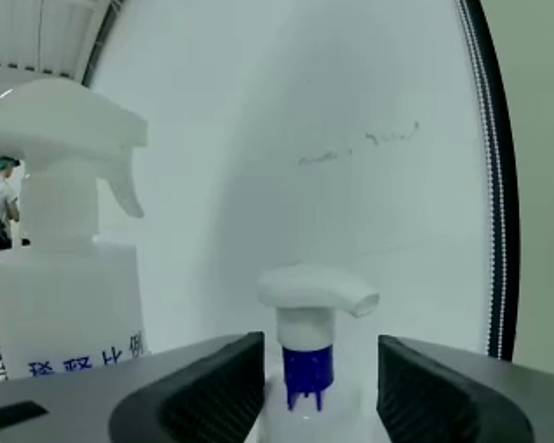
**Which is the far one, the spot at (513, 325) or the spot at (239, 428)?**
The spot at (513, 325)

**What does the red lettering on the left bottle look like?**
The lettering on the left bottle is blue, not red, and looks like Chinese characters.

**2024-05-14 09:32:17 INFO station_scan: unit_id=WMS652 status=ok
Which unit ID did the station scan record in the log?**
WMS652

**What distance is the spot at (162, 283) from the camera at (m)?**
0.423 meters

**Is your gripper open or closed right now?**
Your gripper is open, with a gap between its two fingers.

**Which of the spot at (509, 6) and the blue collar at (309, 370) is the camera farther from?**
The spot at (509, 6)

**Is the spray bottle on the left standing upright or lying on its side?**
Standing upright

